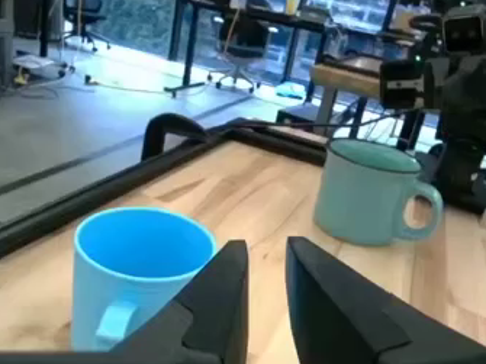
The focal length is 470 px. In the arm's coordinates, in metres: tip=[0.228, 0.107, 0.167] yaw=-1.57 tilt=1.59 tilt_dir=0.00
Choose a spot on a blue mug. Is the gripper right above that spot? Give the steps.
Blue mug: pixel (144, 247)
Where the gripper would land: below the picture
Error right in the picture ≈ -0.046 m
Error up in the picture ≈ 0.197 m
Picture right, in the arm's axes = (cos(yaw), sin(yaw)) = (cos(-1.57), sin(-1.57)) = (0.001, -1.000)
Picture up, in the arm's axes = (-sin(yaw), cos(yaw)) = (1.000, 0.001)
Move = error right · picture right + error up · picture up = -0.046 · (0.001, -1.000) + 0.197 · (1.000, 0.001) = (0.197, 0.046) m
Goal = tip + move = (0.228, 0.107) + (0.197, 0.046) = (0.425, 0.153) m
Distance to move = √(0.197² + 0.046²) = 0.202 m
Lined up (within 0.02 m)? 0.202 ≥ 0.02, so no
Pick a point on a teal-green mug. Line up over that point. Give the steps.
Teal-green mug: pixel (369, 187)
Where the gripper would land: below the picture
Error right in the picture ≈ 0.167 m
Error up in the picture ≈ 0.378 m
Picture right, in the arm's axes = (cos(yaw), sin(yaw)) = (cos(-1.57), sin(-1.57)) = (0.001, -1.000)
Picture up, in the arm's axes = (-sin(yaw), cos(yaw)) = (1.000, 0.001)
Move = error right · picture right + error up · picture up = 0.167 · (0.001, -1.000) + 0.378 · (1.000, 0.001) = (0.378, -0.167) m
Goal = tip + move = (0.228, 0.107) + (0.378, -0.167) = (0.606, -0.060) m
Distance to move = √(0.378² + (-0.167)²) = 0.413 m
Already lined up (within 0.02 m)? 0.413 ≥ 0.02, so no
